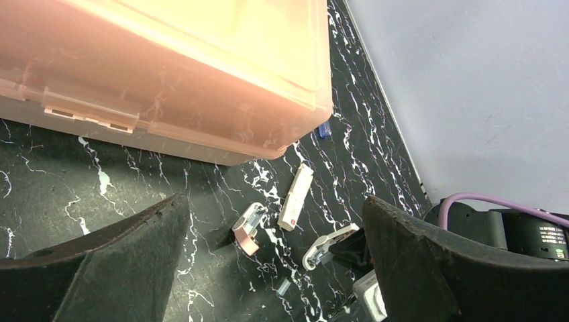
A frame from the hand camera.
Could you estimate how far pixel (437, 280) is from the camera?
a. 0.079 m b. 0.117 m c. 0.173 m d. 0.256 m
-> a. 0.079 m
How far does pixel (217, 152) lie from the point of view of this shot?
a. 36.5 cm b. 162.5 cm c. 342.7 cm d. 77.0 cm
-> a. 36.5 cm
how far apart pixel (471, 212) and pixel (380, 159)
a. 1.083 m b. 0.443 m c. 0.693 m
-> b. 0.443 m
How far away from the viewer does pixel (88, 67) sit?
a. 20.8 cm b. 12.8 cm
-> a. 20.8 cm
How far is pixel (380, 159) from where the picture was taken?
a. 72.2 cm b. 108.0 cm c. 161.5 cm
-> a. 72.2 cm
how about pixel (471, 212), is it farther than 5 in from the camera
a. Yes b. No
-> a. Yes
